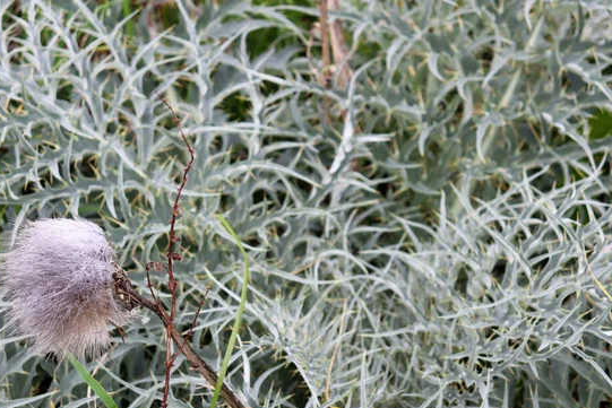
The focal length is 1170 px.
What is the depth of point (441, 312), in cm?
65.6
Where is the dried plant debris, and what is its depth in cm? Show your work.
Pixel: (61, 286)
Edges: (43, 219), (80, 356)
Size in pixels = √((80 − 43)² + (356 − 219)²) = 142 px
Physical size ≈ 5.8 cm
Depth = focal length × physical size / size in pixels = 1170 × 5.8 / 142 = 47.8 cm
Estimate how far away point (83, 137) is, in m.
0.674
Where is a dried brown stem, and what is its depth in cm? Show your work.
Pixel: (197, 314)
Edges: (187, 339), (208, 286)
Size in pixels = √((208 − 187)² + (339 − 286)²) = 57 px
Physical size ≈ 2.6 cm
Depth = focal length × physical size / size in pixels = 1170 × 2.6 / 57 = 53.4 cm
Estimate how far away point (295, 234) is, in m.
0.687
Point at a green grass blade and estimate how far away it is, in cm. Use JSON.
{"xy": [234, 328], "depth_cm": 52.1}
